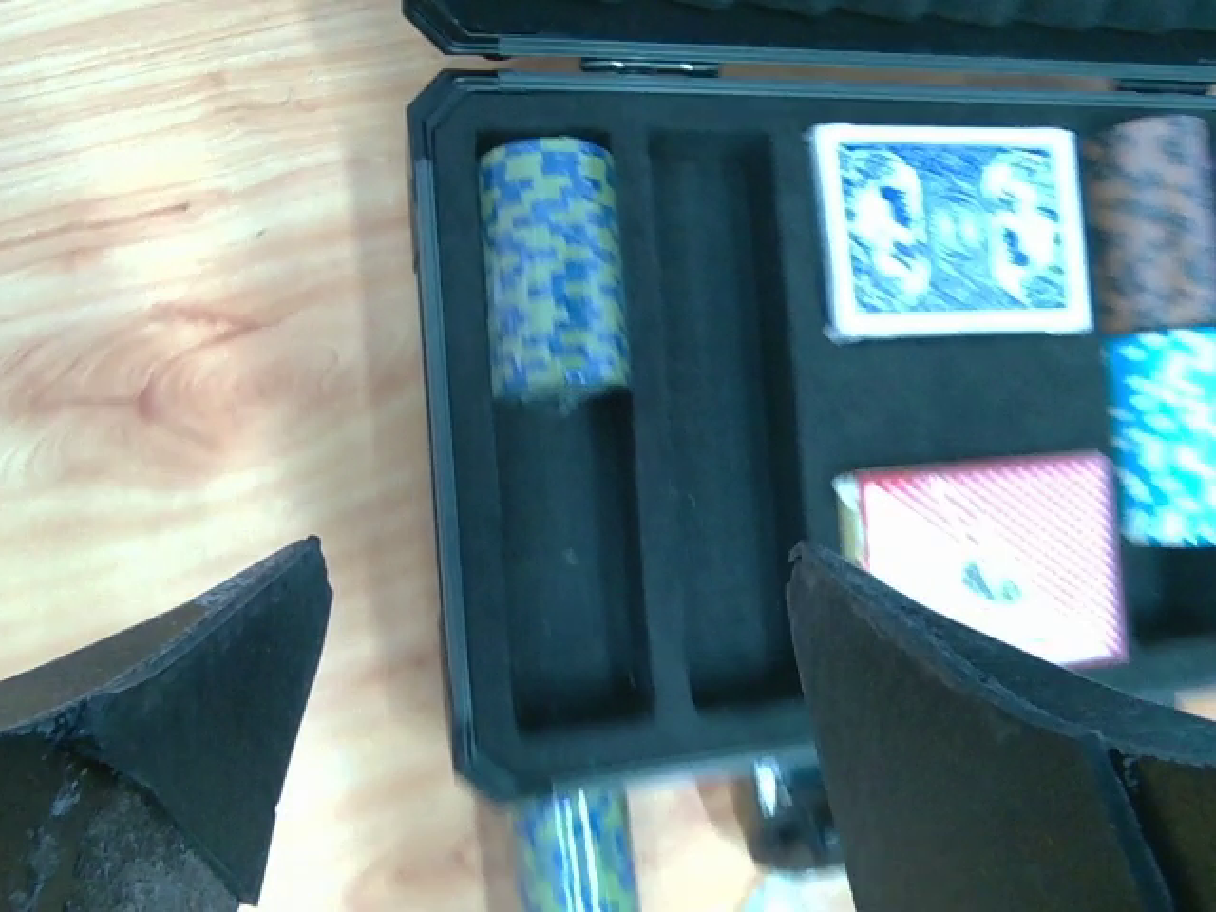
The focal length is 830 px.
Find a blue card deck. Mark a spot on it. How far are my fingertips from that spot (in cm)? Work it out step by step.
Where the fingertips would meet: at (558, 560), depth ≈ 14.9 cm
Blue card deck: at (952, 228), depth ≈ 25.5 cm
Ahead = object depth - fingertip depth = 25.5 - 14.9 = 10.6 cm
Right of the fingertips ≈ 12.2 cm
Down from the fingertips ≈ -9.1 cm
Distance = √(ahead² + right² + down²) = √(10.6² + 12.2² + (-9.1)²) = 18.5 cm
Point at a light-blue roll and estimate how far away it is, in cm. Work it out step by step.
Position in the image: (1175, 434)
Edges: (1167, 329), (1186, 548)
Size in pixels = √((1186 - 1167)² + (548 - 329)²) = 220 px
Real size ≈ 7.1 cm
Depth = focal length · real size / size in pixels = 830 · 7.1 / 220 = 26.8 cm
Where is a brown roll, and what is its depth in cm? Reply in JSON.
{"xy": [1156, 219], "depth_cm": 26.2}
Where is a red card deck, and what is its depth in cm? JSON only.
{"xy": [990, 551], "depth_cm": 25.0}
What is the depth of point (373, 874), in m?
0.268
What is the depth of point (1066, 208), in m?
0.264
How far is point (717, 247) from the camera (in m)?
0.268
